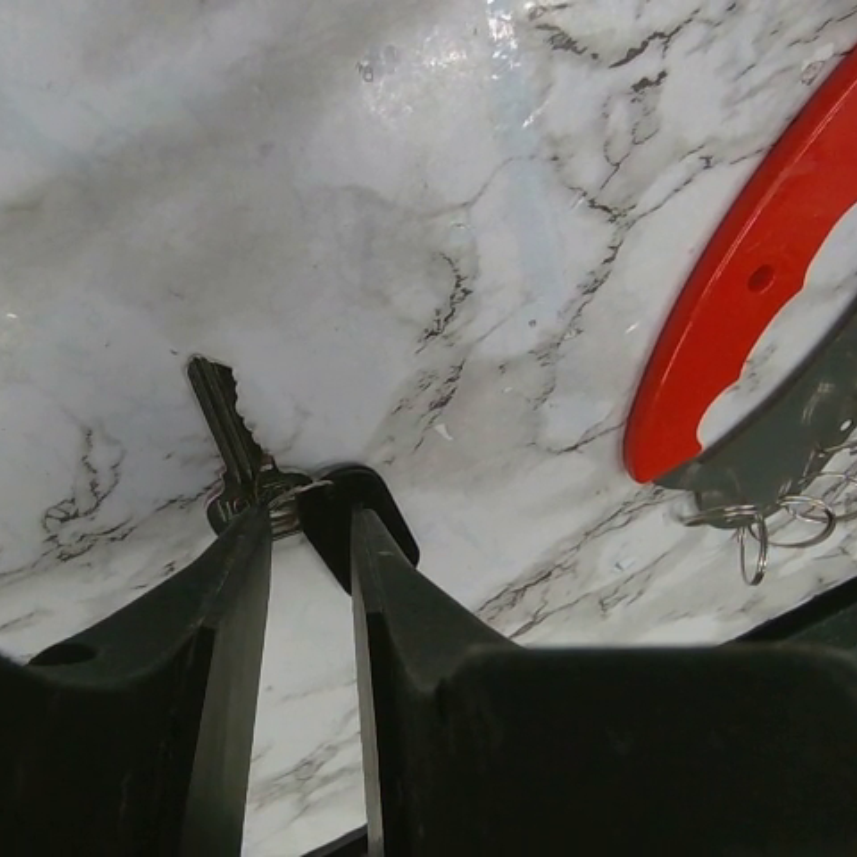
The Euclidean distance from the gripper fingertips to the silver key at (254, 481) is 15 mm.
